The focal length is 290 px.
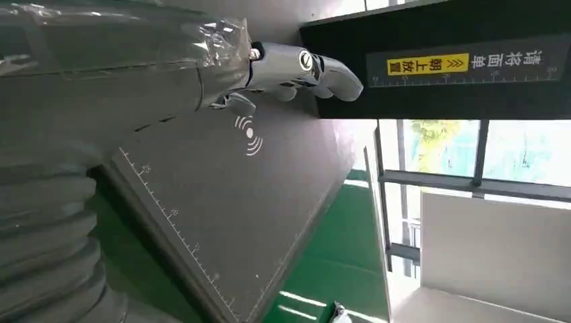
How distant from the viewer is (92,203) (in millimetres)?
187

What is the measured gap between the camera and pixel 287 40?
32.3 cm

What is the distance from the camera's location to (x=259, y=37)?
28.2 centimetres
